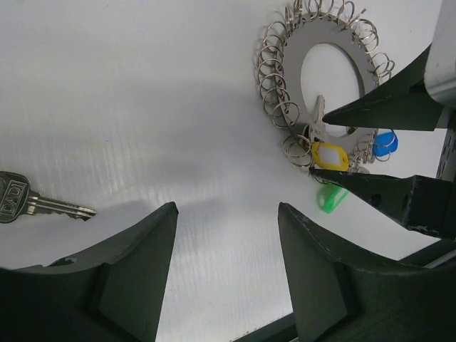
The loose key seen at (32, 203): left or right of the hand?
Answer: Looks like left.
